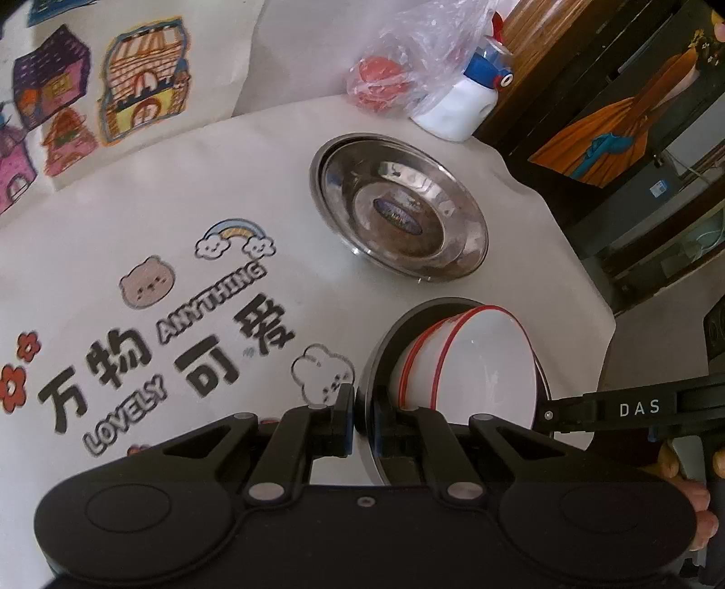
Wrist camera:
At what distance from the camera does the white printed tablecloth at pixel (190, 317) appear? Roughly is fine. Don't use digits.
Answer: One hundred ninety-five millimetres
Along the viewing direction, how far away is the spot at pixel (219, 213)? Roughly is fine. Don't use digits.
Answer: Two hundred thirty-three millimetres
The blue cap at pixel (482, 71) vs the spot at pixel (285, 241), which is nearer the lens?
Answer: The spot at pixel (285, 241)
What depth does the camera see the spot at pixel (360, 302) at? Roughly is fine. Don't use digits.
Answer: Two hundred fifty millimetres
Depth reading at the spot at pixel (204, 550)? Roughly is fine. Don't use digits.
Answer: Forty millimetres
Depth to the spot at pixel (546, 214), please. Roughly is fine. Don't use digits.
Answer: Four hundred thirty-seven millimetres
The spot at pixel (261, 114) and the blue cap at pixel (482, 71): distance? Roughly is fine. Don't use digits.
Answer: Two hundred sixty-one millimetres
